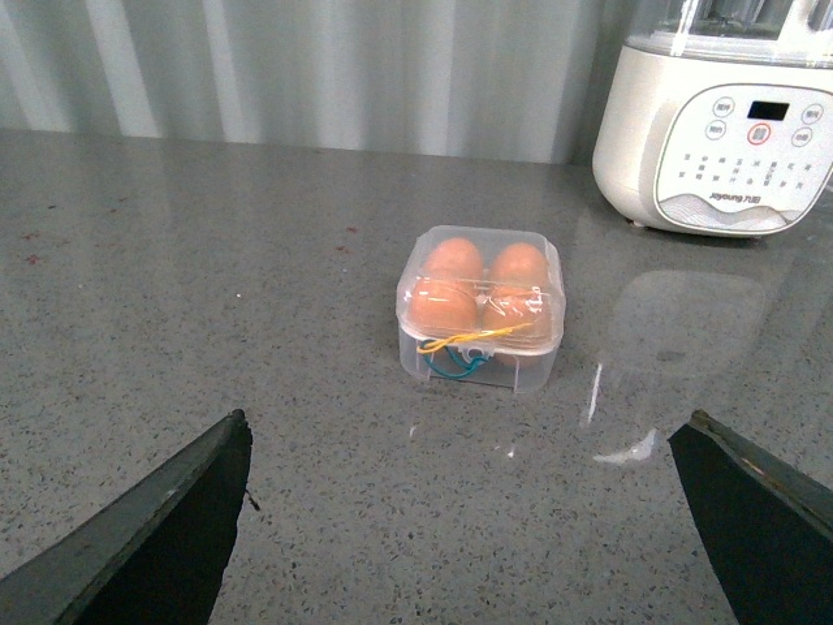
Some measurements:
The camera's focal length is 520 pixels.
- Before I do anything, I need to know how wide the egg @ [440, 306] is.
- That'd be about 4.0 cm.
